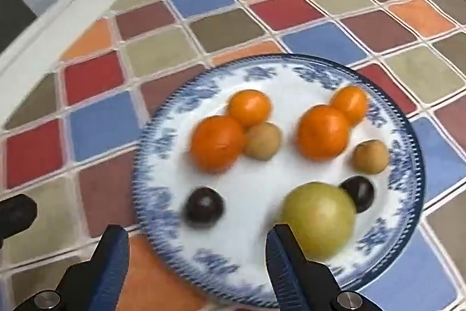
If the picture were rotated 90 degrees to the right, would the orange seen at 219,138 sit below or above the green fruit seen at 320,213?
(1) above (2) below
1
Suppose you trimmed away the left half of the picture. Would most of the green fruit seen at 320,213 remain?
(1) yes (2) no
1
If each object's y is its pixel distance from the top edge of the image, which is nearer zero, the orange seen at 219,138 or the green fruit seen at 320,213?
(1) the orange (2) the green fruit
1
